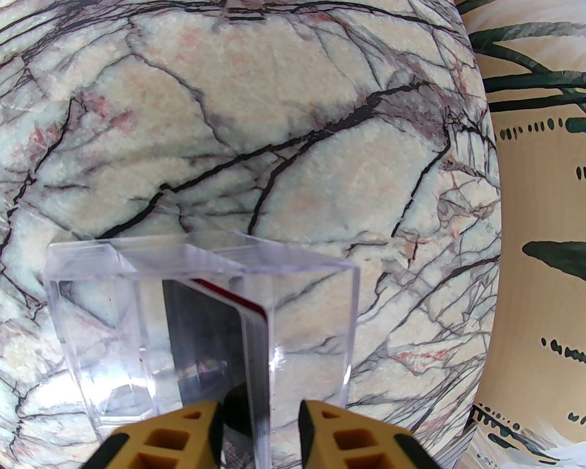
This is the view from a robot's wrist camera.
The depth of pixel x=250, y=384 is 8.1cm.
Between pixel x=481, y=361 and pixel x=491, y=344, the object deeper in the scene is pixel x=491, y=344.
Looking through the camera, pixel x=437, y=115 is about 18.1cm away.
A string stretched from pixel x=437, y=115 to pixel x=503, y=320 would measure 28.3cm.
